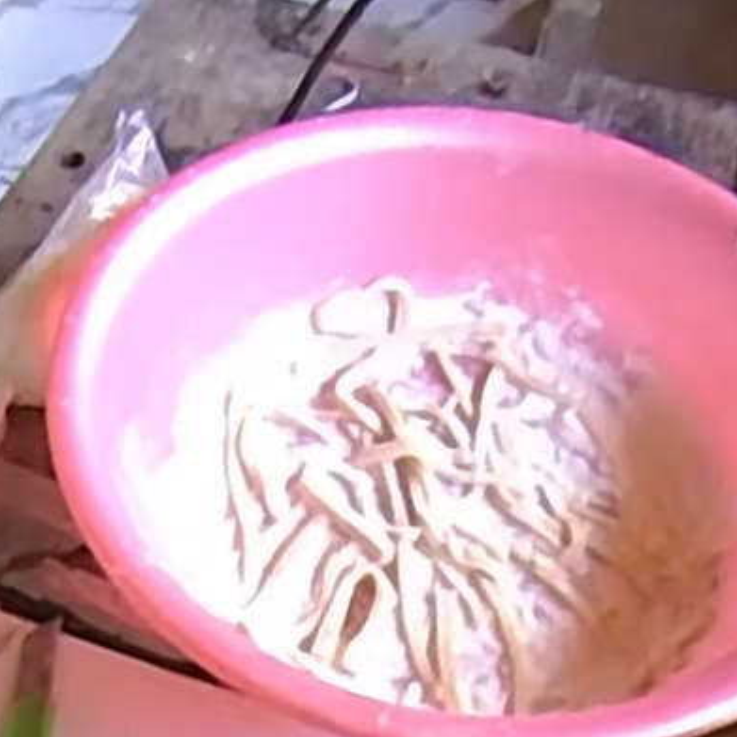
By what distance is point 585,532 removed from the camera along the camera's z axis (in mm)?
809

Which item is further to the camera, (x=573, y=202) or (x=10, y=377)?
(x=573, y=202)

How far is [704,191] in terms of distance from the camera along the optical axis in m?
0.847

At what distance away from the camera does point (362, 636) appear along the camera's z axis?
0.748 metres

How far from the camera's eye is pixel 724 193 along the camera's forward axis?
84.1 centimetres

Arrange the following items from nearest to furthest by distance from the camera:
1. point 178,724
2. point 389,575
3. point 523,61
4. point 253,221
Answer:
point 178,724 → point 389,575 → point 253,221 → point 523,61

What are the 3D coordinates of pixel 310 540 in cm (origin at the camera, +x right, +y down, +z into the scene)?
(-3.3, 9.2, 78.3)

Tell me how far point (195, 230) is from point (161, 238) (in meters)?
0.029

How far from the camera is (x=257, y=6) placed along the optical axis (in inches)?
45.07

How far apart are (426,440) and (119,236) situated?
0.211m

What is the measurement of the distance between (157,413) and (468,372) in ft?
0.653

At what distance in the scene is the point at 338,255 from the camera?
891mm

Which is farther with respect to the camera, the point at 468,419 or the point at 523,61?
the point at 523,61

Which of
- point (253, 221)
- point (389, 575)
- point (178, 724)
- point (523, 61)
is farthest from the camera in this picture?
point (523, 61)

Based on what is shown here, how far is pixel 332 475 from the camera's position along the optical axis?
32.20 inches

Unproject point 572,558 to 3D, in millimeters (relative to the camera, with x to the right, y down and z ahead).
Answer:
(109, 102, 796)

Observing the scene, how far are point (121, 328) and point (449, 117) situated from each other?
0.251m

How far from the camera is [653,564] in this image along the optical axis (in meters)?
0.794

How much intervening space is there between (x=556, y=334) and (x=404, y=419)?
4.88 inches

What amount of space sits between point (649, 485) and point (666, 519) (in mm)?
24

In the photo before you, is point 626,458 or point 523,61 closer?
point 626,458

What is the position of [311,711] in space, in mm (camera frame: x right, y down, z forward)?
(-24, 141, 601)

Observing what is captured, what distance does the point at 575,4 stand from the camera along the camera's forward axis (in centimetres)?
232.3
